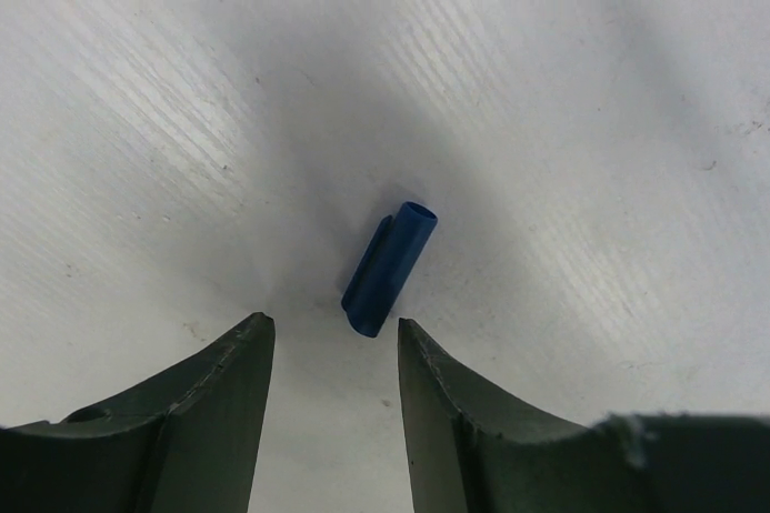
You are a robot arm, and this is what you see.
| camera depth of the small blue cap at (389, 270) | 14.2 cm |
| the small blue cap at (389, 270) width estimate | 1.5 cm |
